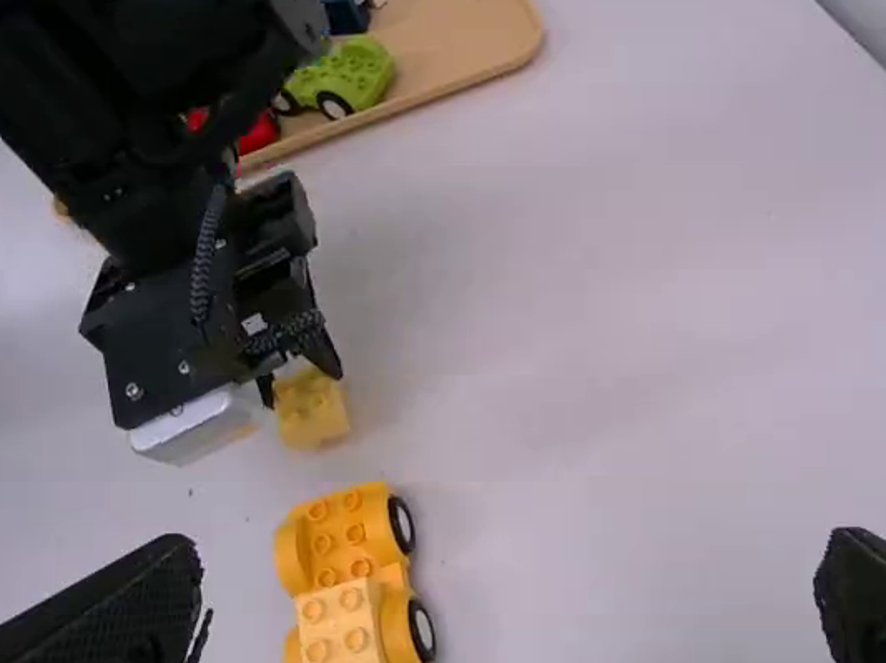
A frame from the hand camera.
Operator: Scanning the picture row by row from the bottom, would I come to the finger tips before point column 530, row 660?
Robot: No.
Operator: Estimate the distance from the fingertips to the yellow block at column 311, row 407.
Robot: 10.2 inches.
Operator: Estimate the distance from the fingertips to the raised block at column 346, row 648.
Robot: 7.8 inches.
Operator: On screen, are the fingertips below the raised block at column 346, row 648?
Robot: No.
